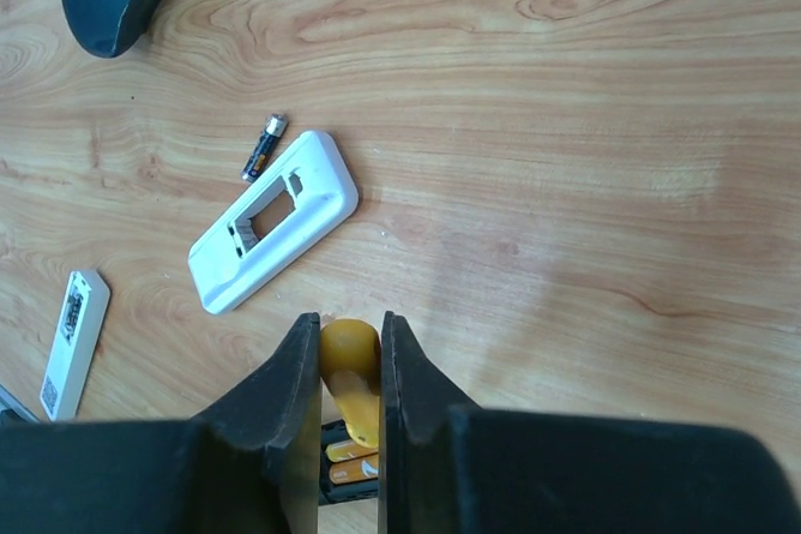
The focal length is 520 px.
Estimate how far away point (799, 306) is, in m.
0.16
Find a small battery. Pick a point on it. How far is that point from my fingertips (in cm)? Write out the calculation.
Where the fingertips would meet: pixel (326, 329), depth ≈ 14.9 cm
Small battery: pixel (269, 138), depth ≈ 28.9 cm
Ahead = object depth - fingertip depth = 28.9 - 14.9 = 14.0 cm
Right of the fingertips ≈ -3.8 cm
Down from the fingertips ≈ -9.0 cm
Straight-line distance = sqrt(ahead^2 + right^2 + down^2) = sqrt(14.0^2 + (-3.8)^2 + (-9.0)^2) = 17.1 cm
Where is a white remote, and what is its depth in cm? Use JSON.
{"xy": [85, 300], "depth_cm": 41.6}
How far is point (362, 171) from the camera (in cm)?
26.0
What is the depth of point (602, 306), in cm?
19.3
